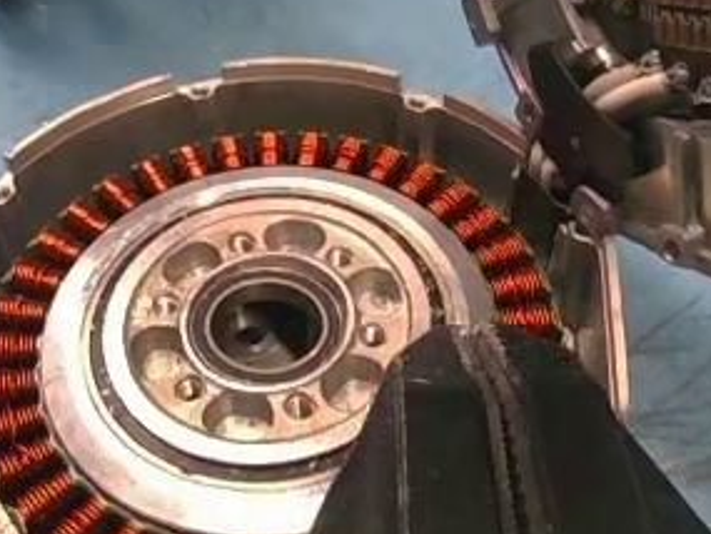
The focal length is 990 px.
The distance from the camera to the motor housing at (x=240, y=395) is 129 mm.
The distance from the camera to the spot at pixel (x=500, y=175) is 155 mm.
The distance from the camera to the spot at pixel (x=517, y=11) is 142 mm.
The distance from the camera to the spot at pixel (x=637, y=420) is 157 mm.
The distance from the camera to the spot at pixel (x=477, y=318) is 135 mm.
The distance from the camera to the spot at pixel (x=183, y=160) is 157 mm.
